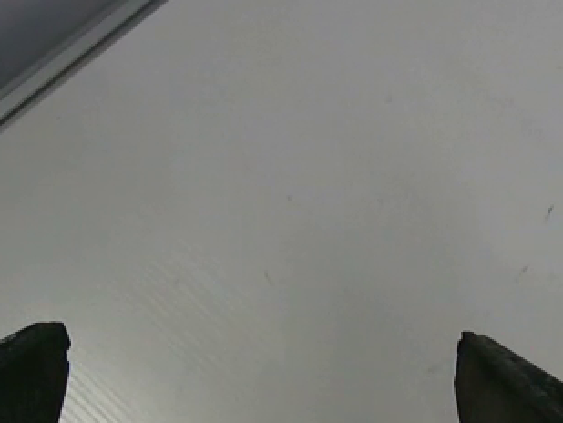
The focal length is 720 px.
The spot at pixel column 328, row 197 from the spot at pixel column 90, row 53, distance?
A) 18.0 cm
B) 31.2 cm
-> A
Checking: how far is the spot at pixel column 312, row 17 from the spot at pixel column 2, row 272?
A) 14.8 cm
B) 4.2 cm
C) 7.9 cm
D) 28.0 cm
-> D
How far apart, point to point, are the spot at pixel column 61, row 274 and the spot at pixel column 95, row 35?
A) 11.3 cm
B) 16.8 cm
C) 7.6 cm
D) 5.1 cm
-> B
